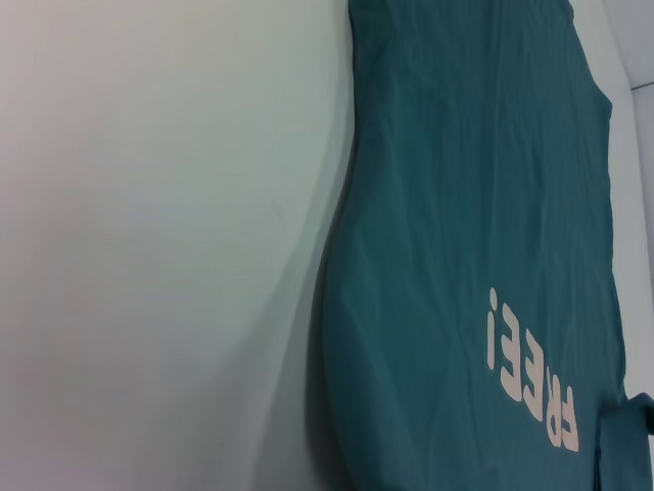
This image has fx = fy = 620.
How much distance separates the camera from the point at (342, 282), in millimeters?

Close to 221 millimeters.

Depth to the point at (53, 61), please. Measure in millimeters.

Looks like 144 millimeters.

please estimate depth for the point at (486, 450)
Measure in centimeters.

The point at (486, 450) sits about 31.2 centimeters away.

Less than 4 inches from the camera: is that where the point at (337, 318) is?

no

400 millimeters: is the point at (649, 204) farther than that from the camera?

yes

